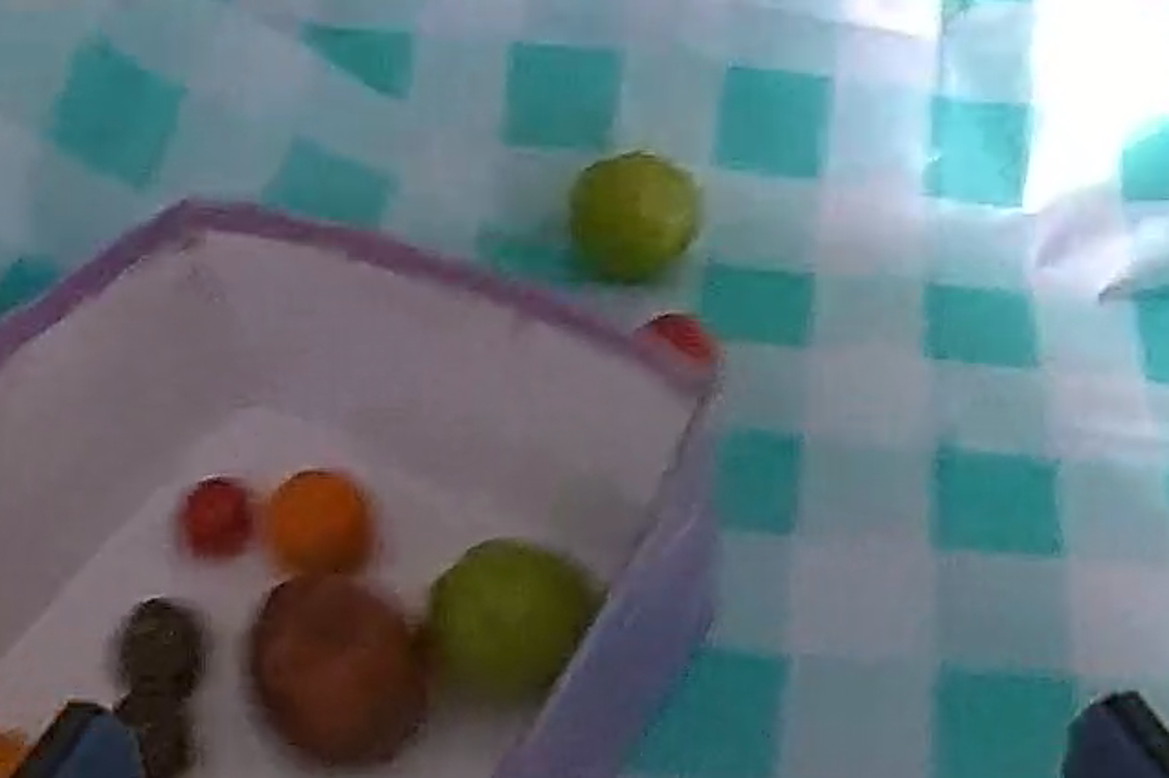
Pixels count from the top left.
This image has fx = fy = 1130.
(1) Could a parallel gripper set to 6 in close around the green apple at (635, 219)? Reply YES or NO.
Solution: YES
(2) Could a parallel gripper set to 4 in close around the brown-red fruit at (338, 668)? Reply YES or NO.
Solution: YES
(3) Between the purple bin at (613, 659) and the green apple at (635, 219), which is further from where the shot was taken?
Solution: the green apple
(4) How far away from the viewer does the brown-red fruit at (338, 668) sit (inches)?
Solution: 14.0 in
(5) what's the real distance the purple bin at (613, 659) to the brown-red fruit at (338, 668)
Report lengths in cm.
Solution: 10.1 cm
